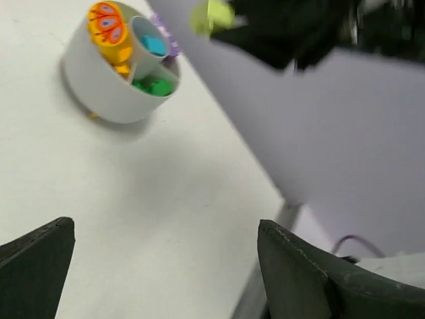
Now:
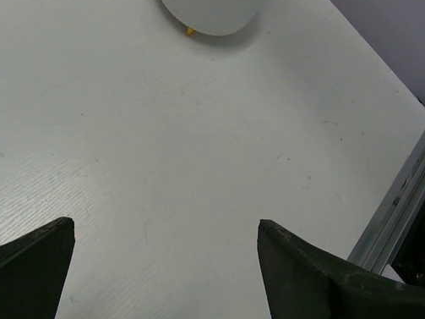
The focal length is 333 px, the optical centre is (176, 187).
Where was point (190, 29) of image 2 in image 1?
[94, 114]
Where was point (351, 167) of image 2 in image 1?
[227, 246]
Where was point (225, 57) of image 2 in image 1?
[124, 141]
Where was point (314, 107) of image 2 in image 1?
[199, 191]
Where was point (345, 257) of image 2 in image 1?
out of view
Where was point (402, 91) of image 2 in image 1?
[264, 177]
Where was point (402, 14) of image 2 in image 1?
[264, 117]
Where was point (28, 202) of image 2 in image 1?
out of view
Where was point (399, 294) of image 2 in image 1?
on the gripper
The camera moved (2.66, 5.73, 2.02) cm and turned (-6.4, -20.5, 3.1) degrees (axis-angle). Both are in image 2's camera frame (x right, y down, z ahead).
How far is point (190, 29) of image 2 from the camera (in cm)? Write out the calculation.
Match in image 1: (94, 114)
Lens distortion: small
Without the rotation = (94, 114) rotated by (6.4, 20.5, -3.1) degrees = (209, 77)
Parallax in y = 77 − 29 = 48 px
Pixels from centre = 77 − 187 = -110 px
Depth = (focal length × move down − pixels from centre × move ahead) ÷ parallax = (333 × 5.73 − (-110) × 2.02) ÷ 48 = (1908.09 − (-222.2)) ÷ 48 = 2130.29 ÷ 48 = 44.4 cm
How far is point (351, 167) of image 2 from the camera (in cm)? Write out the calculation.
Match in image 1: (227, 246)
Lens distortion: small
Without the rotation = (227, 246) rotated by (6.4, 20.5, -3.1) degrees = (363, 206)
Parallax in y = 206 − 167 = 39 px
Pixels from centre = 206 − 187 = 19 px
Depth = (focal length × move down − pixels from centre × move ahead) ÷ parallax = (333 × 5.73 − 19 × 2.02) ÷ 39 = (1908.09 − 38.38) ÷ 39 = 1869.71 ÷ 39 = 47.9 cm
